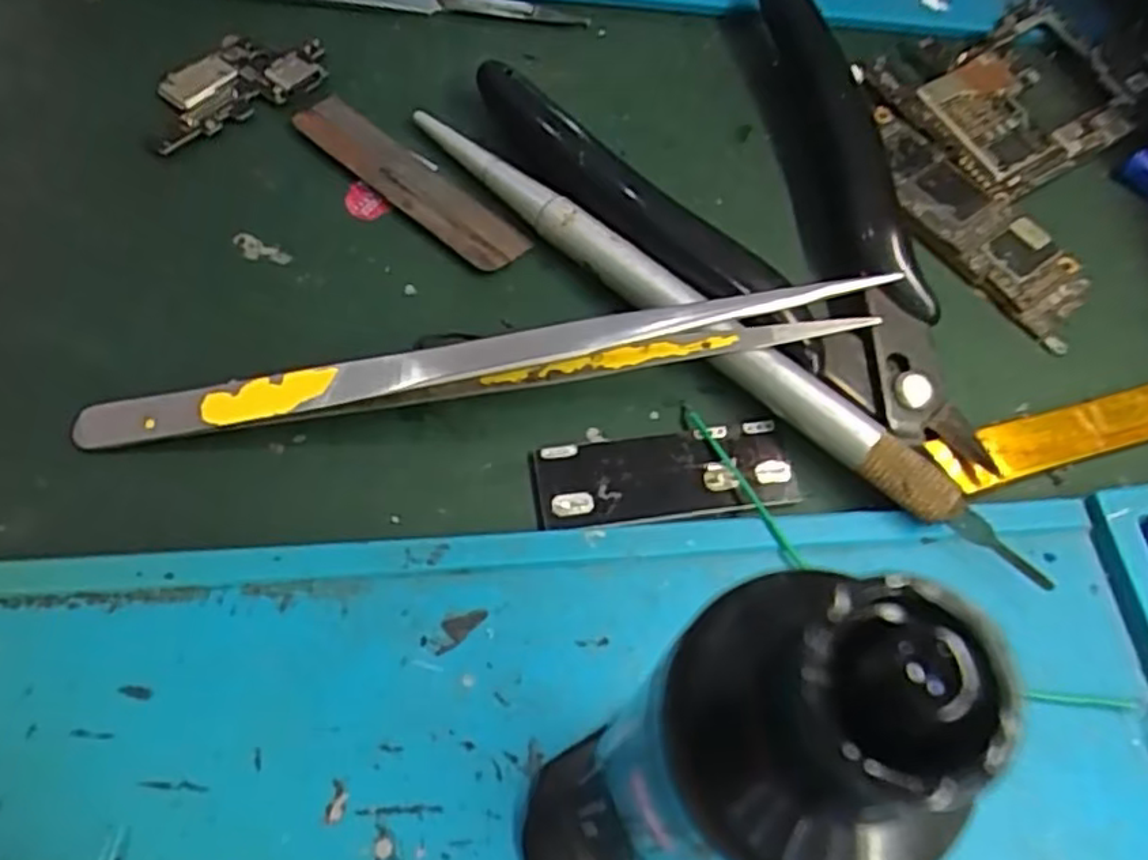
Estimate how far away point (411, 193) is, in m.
0.164
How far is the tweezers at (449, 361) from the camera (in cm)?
13.4
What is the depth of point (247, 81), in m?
0.173
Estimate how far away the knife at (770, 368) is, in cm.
14.8
